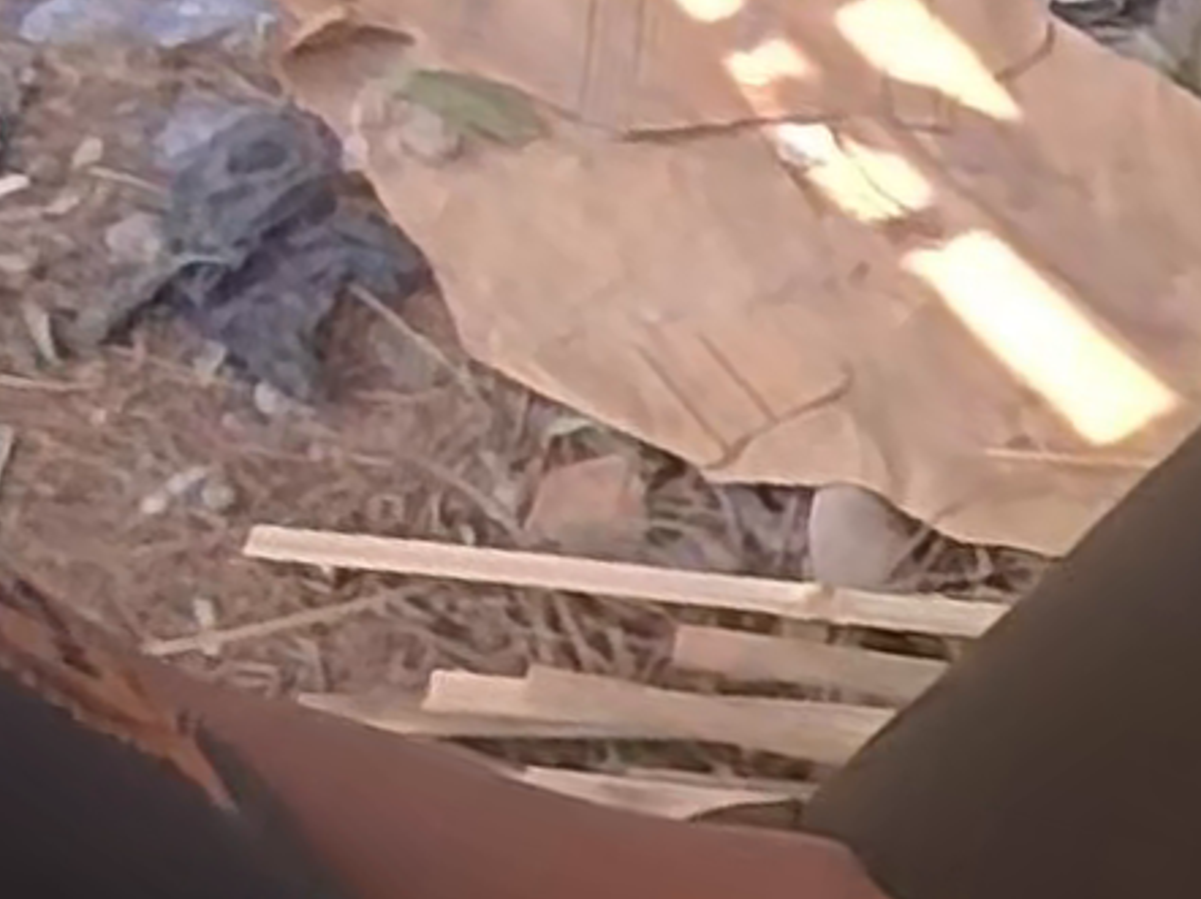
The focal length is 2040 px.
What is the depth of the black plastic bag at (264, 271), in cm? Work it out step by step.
Edges: (168, 168), (423, 273)
Actual size ≈ 18.4 cm
Size in pixels = √((423 − 168)² + (273 − 168)²) = 276 px
Distance from the camera = focal length × actual size ÷ size in pixels = 2040 × 18.4 ÷ 276 = 136.0 cm
